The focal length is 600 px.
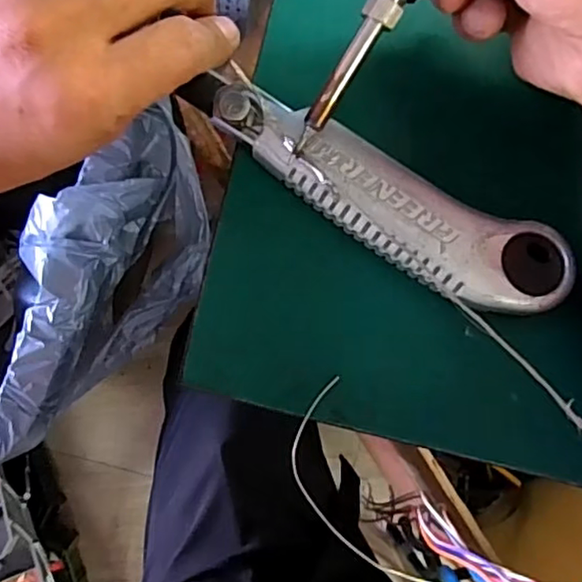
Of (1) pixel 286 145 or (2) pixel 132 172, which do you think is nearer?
(1) pixel 286 145

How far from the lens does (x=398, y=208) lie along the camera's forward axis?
226 millimetres

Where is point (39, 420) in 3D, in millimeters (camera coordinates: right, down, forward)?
(-230, 116, 526)

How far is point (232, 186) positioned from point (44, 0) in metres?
0.099

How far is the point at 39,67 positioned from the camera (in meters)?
0.174

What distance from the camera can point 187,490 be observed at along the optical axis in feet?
1.623

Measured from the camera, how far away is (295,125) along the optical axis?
22.7 cm

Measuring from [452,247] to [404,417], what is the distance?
6.8 centimetres

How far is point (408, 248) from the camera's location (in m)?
0.227

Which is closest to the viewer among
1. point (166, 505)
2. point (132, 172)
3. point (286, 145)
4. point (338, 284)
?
point (286, 145)

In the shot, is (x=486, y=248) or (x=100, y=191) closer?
(x=486, y=248)

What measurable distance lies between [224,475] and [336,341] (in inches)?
11.03

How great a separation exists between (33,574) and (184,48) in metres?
0.909

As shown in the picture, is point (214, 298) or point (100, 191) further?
point (100, 191)

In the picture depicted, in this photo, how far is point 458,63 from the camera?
0.254 metres

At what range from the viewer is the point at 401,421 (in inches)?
9.49

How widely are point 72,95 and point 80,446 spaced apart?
94.4 cm

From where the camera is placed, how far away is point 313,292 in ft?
0.818

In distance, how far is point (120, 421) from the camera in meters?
1.042

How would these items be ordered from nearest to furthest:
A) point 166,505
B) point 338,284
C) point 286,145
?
point 286,145, point 338,284, point 166,505

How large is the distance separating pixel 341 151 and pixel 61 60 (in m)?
0.105

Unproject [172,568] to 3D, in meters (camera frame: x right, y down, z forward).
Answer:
(-0.096, 0.217, 0.475)

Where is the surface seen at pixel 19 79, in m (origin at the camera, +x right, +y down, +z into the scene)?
(-0.085, -0.066, 0.174)
